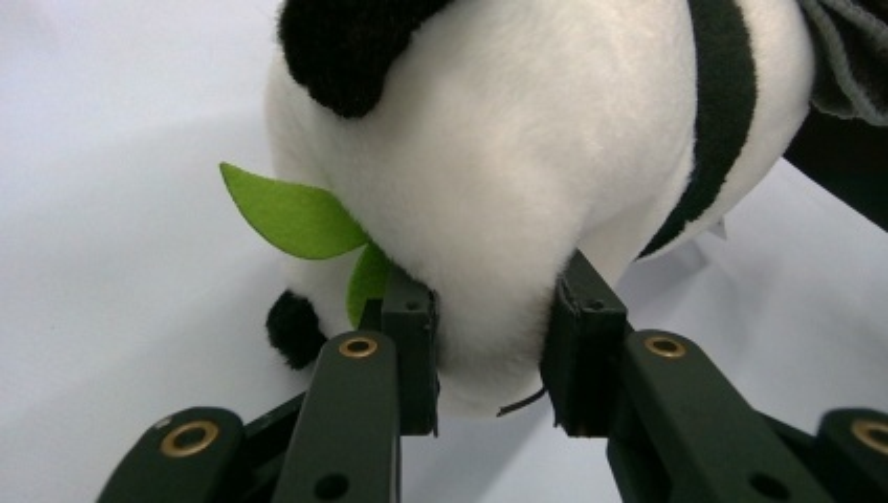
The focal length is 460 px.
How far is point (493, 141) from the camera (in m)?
0.079
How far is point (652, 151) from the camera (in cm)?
10.8
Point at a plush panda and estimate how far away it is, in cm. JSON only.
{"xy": [520, 130], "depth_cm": 7.9}
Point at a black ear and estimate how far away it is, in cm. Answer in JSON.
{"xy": [344, 36], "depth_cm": 7.3}
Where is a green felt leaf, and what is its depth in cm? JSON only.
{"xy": [298, 214], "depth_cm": 9.8}
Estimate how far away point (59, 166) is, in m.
0.168
